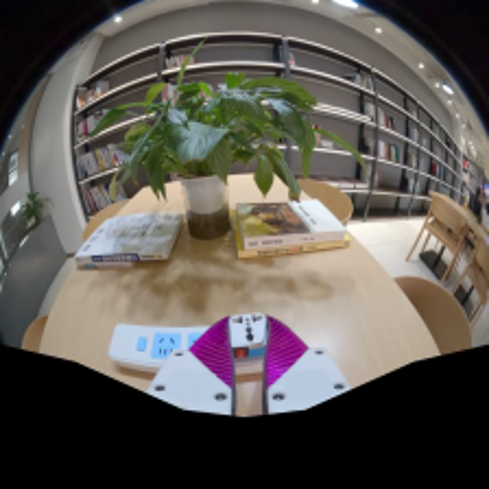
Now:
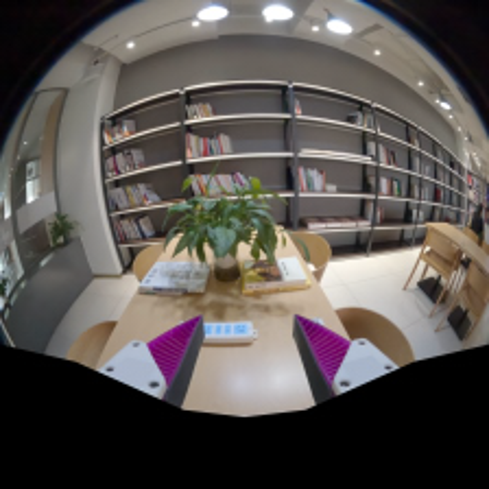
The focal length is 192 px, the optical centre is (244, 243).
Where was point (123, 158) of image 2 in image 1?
[94, 120]
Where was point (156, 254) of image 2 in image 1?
[113, 211]
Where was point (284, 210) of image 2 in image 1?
hidden
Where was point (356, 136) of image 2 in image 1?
[354, 97]
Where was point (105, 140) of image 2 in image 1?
[77, 105]
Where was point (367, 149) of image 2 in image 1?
[365, 111]
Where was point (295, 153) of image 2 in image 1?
hidden
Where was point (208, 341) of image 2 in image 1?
hidden
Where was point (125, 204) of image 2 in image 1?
[94, 169]
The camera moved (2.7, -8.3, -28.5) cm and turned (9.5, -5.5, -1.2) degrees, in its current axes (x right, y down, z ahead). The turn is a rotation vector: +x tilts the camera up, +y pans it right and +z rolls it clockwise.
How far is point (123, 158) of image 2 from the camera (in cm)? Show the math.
Same point in image 1: (94, 120)
Lens distortion: too large to triangulate
Depth by eye ≈ 168.4 cm
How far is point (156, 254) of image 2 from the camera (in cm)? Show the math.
Same point in image 1: (113, 211)
Lens distortion: too large to triangulate
Depth by eye ≈ 105.3 cm
